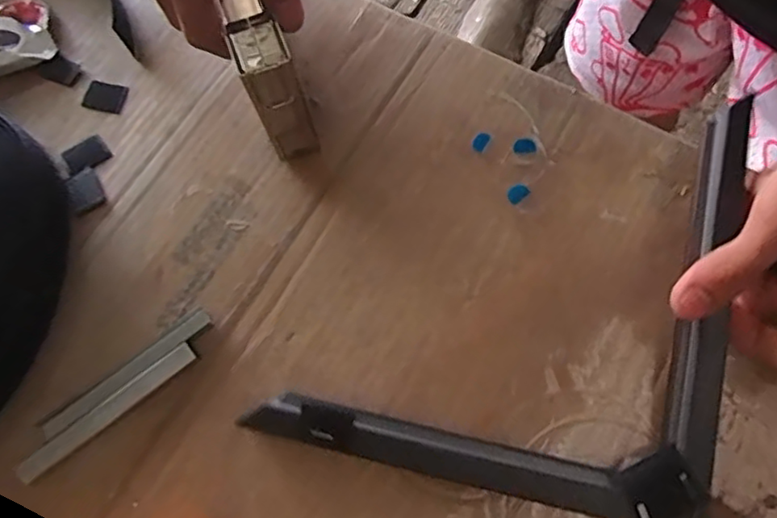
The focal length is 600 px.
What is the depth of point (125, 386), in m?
0.279
